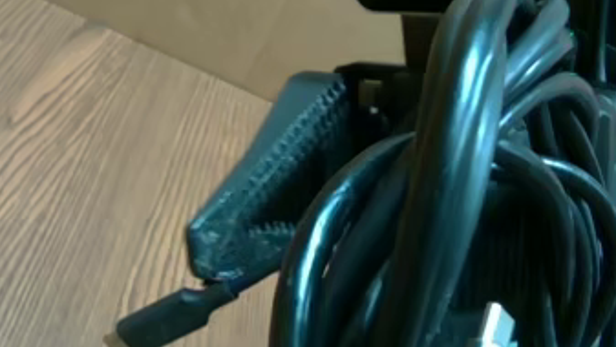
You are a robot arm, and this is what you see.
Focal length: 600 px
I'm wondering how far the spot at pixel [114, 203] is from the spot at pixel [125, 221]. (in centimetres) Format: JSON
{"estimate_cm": 2.5}
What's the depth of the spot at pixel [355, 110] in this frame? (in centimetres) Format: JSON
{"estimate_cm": 19.6}
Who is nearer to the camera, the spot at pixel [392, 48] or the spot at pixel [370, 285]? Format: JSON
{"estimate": "spot at pixel [370, 285]"}
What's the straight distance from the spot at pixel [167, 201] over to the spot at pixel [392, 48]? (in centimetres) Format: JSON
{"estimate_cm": 39.2}
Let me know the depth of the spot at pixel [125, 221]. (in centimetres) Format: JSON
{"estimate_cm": 59.6}
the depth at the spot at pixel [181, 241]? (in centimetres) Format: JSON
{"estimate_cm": 61.3}
